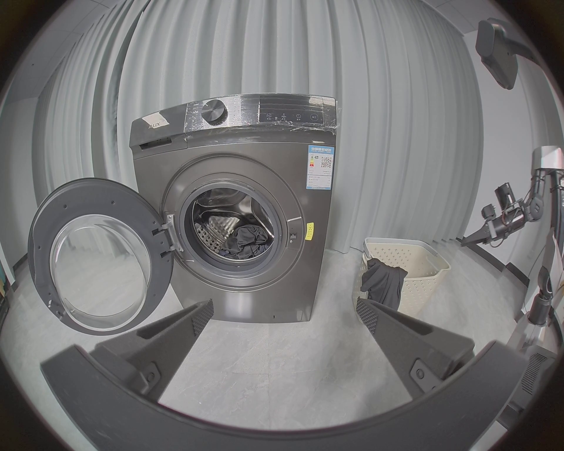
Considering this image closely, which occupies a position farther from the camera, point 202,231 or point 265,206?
point 202,231

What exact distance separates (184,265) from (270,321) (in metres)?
0.434

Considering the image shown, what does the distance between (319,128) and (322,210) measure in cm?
21.0

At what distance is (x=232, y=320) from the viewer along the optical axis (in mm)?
603

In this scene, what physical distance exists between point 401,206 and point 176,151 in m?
1.470

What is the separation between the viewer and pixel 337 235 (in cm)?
112.4

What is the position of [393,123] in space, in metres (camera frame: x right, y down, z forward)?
(0.771, -0.698, 0.785)

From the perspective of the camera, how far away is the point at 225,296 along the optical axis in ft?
1.753

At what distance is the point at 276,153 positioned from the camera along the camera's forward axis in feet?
1.134

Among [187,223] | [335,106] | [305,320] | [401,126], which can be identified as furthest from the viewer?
[401,126]

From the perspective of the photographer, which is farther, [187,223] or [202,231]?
[202,231]

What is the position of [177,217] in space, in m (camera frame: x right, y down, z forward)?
(-0.321, -0.023, 0.414)

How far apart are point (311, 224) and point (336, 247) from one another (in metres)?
0.832

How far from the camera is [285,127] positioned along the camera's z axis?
12.45 inches

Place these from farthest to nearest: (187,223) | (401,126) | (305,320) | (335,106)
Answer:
(401,126) → (305,320) → (187,223) → (335,106)

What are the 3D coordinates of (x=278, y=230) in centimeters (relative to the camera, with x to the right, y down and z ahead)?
(-1.0, 1.7, 43.4)

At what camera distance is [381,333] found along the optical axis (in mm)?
65

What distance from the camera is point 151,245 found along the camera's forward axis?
35.6cm

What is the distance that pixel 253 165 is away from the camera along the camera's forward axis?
0.362 metres

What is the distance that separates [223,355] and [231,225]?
22.98 inches

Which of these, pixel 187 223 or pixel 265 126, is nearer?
pixel 265 126

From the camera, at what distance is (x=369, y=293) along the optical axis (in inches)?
19.43

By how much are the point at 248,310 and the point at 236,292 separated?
0.116 metres
